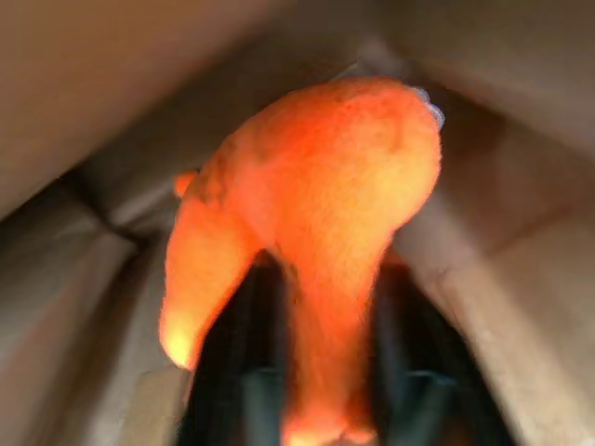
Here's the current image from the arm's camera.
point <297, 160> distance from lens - 0.081 metres.
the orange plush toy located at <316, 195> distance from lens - 0.078 metres.
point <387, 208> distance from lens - 0.079 metres.
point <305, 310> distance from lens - 0.078 metres.
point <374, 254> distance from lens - 0.077 metres.
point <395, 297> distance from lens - 0.072 metres.
